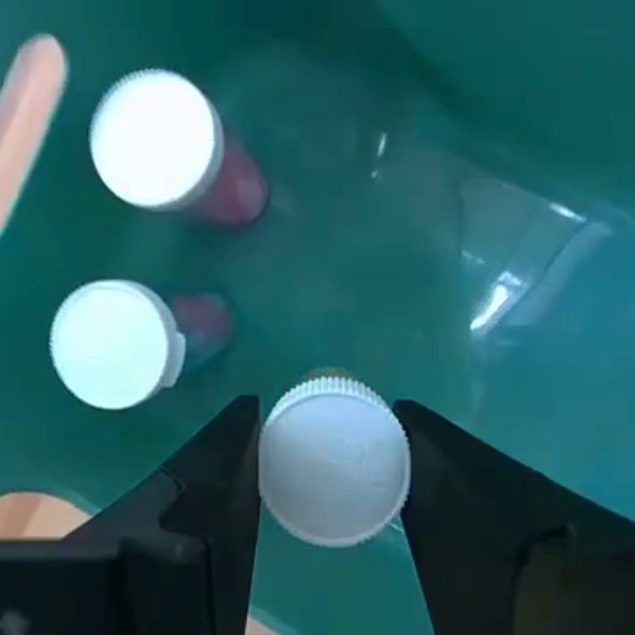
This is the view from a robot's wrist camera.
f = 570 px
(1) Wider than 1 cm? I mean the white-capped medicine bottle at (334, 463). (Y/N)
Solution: Y
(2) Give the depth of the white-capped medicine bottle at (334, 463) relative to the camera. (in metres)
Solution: Somewhere near 0.097 m.
